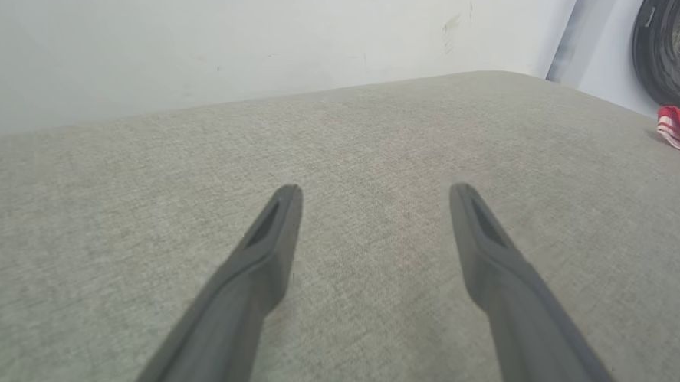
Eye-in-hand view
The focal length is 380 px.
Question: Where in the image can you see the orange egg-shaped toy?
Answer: Not in the image.

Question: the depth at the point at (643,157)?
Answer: Roughly 11.0 inches.

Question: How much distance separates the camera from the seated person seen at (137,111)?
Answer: No seated person in this image.

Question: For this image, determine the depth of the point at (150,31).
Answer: Roughly 16.5 inches.

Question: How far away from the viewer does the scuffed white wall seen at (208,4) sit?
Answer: Roughly 17.2 inches.

